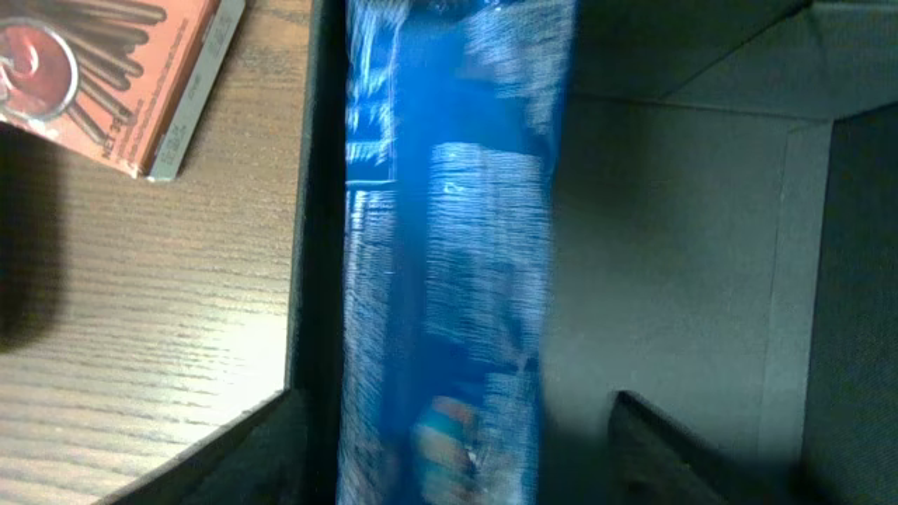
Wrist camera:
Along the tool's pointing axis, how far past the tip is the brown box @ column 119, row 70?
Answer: 89 millimeters along the approach axis.
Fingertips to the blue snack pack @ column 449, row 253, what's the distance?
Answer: Looks like 38 millimeters.
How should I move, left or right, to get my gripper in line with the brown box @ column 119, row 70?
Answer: That's left.
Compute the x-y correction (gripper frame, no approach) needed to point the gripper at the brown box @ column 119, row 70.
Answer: Move 109 millimeters to the left and 61 millimeters up.
